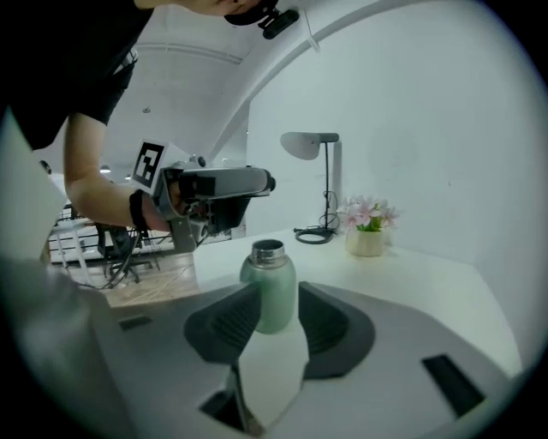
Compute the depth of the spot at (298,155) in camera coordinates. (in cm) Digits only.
49.5
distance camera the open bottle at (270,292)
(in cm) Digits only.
12.8
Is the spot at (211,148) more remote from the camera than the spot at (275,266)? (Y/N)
Y.
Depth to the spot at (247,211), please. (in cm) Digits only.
142.7
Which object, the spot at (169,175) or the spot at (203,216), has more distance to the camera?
spot at (203,216)
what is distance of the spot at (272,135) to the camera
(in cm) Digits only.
97.2
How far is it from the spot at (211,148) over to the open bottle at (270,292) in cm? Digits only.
414.6
